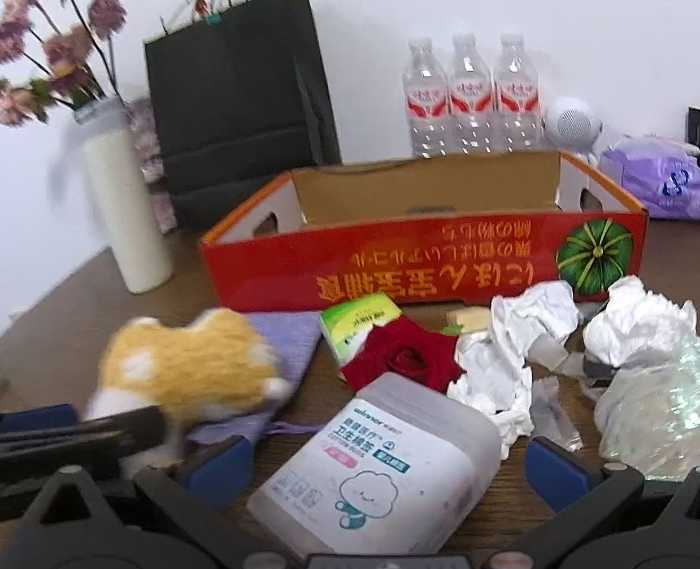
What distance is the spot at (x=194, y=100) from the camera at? Roughly 541 mm.
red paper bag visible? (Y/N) N
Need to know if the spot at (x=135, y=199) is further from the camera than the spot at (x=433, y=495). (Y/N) Y
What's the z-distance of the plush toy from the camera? Somewhere near 195 mm.
